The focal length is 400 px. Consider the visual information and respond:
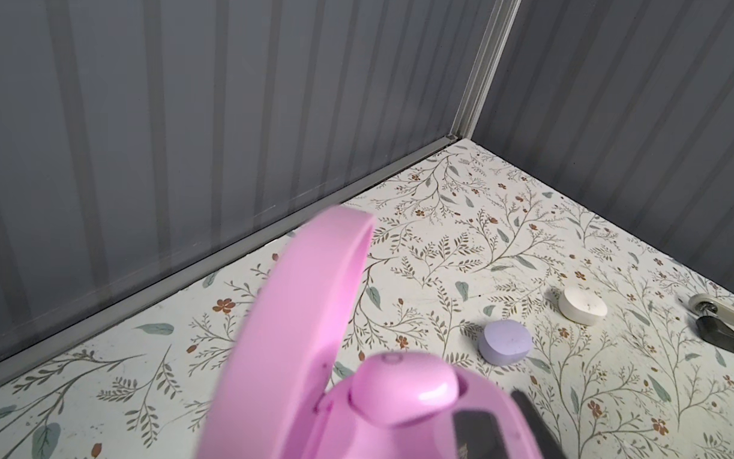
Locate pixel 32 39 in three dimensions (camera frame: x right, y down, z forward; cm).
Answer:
(-20.6, -11.3, 26.8)

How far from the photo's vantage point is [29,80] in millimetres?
279

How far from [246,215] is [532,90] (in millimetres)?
601

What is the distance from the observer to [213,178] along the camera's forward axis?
1.454 feet

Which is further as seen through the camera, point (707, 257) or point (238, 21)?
point (707, 257)

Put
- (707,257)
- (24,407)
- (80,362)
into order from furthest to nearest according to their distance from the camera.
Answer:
(707,257) > (80,362) > (24,407)

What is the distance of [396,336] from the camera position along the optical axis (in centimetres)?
44.7

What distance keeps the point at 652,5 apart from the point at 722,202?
343mm

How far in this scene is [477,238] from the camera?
601 millimetres

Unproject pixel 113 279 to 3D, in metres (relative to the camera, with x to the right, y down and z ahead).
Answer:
(-0.237, 0.041, 0.423)

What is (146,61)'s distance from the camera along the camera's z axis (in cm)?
32.5

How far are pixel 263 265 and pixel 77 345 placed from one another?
16.7cm

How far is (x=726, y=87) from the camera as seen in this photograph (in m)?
0.568

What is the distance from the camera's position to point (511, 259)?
0.580 m

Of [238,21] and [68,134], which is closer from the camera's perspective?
[68,134]

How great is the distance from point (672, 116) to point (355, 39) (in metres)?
0.569

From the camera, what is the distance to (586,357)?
0.476m

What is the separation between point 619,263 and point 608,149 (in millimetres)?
223

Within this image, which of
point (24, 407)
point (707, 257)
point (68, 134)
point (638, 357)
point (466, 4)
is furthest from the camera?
point (707, 257)

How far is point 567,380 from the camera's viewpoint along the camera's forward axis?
0.446 meters

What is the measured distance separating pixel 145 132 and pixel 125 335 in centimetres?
16.7

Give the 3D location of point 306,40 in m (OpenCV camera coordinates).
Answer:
(-0.063, -0.194, 0.431)

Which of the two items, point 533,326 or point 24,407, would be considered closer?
point 24,407
